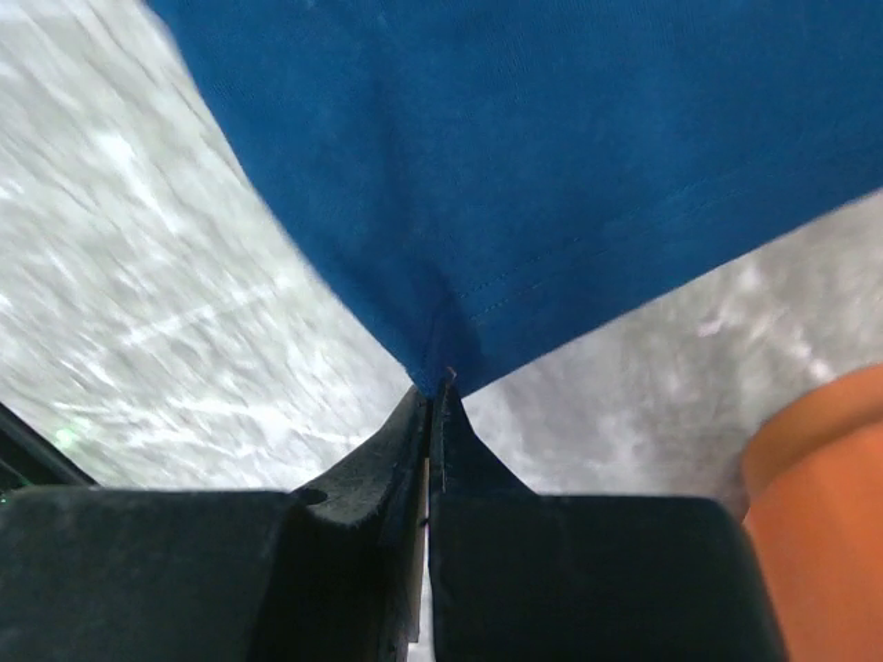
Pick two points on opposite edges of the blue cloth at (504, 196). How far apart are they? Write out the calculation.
Physical size ≈ 15.8 cm
Edges: (262, 196), (857, 196)
Apparent size = 857 − 262 = 595 px
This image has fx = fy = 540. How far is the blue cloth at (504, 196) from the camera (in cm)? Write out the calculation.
Depth = focal length × physical size / apparent size = 540 × 15.8 / 595 = 14.3 cm
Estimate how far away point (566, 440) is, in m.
0.212
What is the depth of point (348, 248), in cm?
14.5
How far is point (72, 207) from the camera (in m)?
0.164
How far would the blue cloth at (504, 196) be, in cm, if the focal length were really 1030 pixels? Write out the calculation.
Depth = focal length × physical size / apparent size = 1030 × 15.8 / 595 = 27.4 cm
